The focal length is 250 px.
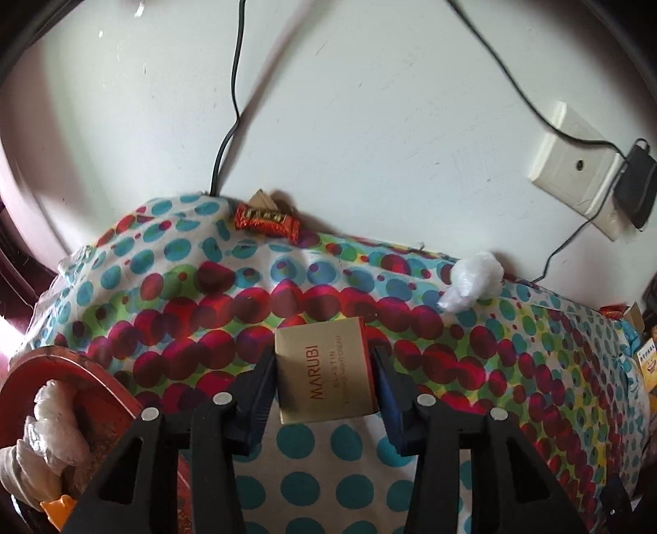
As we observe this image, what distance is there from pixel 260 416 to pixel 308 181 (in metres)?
0.198

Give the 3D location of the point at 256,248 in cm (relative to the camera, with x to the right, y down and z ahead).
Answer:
(-6.3, -3.3, 22.8)

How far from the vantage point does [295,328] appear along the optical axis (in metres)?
0.115

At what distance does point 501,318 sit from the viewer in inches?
8.11

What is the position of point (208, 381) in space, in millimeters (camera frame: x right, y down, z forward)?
(-80, 68, 154)

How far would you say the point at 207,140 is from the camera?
19.5cm

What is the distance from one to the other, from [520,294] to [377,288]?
0.179 m

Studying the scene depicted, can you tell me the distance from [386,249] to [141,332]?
9.27 inches

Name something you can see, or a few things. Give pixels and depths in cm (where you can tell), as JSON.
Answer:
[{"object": "crumpled white plastic wad", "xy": [472, 284], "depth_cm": 18.0}, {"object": "gold MARUBI box", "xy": [325, 370], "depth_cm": 10.2}, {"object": "red round tray", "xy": [82, 382]}, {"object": "orange snack wrapper", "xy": [267, 222], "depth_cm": 23.1}, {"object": "dotted cloth", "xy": [288, 288], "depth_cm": 20.5}]

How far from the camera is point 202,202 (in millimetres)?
232

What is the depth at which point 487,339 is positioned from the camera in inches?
7.56

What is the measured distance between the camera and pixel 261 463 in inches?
4.96

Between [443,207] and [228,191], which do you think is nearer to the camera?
[443,207]

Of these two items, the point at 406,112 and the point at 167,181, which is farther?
the point at 167,181

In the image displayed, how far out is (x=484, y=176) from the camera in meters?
0.168

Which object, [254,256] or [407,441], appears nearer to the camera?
[407,441]

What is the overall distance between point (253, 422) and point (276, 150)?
0.679 feet

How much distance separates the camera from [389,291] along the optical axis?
0.214 meters
